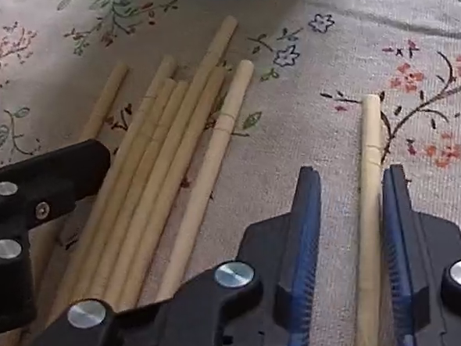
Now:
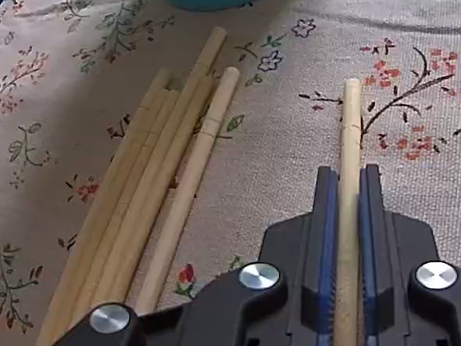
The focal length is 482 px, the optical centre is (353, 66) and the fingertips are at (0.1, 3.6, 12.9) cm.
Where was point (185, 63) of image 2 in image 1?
[193, 52]
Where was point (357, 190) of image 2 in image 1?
[380, 194]
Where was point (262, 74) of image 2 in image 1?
[278, 69]
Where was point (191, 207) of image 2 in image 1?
[206, 207]
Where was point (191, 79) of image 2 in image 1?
[202, 70]
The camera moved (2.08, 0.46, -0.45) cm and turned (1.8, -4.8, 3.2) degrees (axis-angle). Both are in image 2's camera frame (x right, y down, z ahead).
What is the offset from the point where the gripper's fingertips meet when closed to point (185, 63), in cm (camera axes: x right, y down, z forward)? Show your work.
In image 1: (193, 52)
Lens distortion: small
Without the rotation = (193, 52) rotated by (-1.8, 4.8, -3.2) degrees = (237, 75)
Parallax in x = 237 - 185 = 52 px
Pixels from centre = 237 - 353 = -116 px
Depth = (focal length * move right - pixels from centre * move ahead) / parallax = (482 * 2.08 - (-116) * (-0.45)) / 52 = (1002.56 - 52.2) / 52 = 950.36 / 52 = 18.3 cm
Right of the camera ~ -6.6 cm
Down from the camera ~ -0.1 cm
From the fingertips = (right, down, depth) - fingertips = (-6.6, -0.1, 18.3) - (0.1, 3.6, 12.9) = (-6.7, -3.7, 5.4) cm
Between the fingers? no
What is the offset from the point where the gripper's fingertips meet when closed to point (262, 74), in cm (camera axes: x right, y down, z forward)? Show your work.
In image 1: (278, 69)
Lens distortion: small
Without the rotation = (278, 69) rotated by (-1.8, 4.8, -3.2) degrees = (320, 87)
Parallax in x = 320 - 262 = 58 px
Pixels from centre = 320 - 353 = -33 px
Depth = (focal length * move right - pixels from centre * move ahead) / parallax = (482 * 2.08 - (-33) * (-0.45)) / 58 = (1002.56 - 14.85) / 58 = 987.71 / 58 = 17.0 cm
Right of the camera = (x - centre x) * depth / focal length = (262 - 353) * 17.0 / 482 = -3.2 cm
Down from the camera = (y - centre y) * depth / focal length = (74 - 66) * 17.0 / 482 = 0.3 cm
From the fingertips = (right, down, depth) - fingertips = (-3.2, 0.3, 17.0) - (0.1, 3.6, 12.9) = (-3.3, -3.3, 4.1) cm
Between the fingers? no
